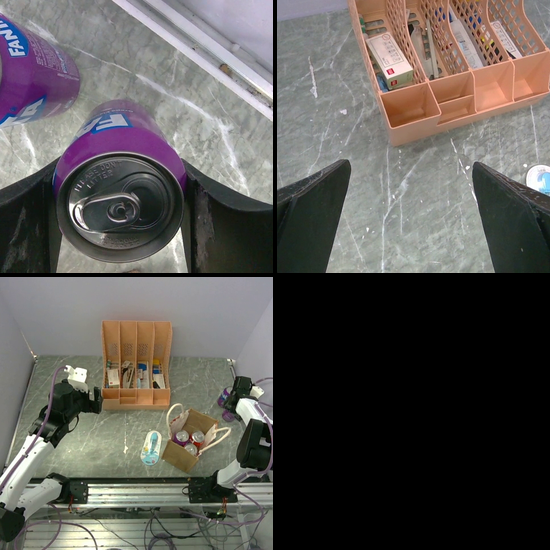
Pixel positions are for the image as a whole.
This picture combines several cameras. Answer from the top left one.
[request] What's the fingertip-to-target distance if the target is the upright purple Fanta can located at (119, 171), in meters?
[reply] 0.058 meters
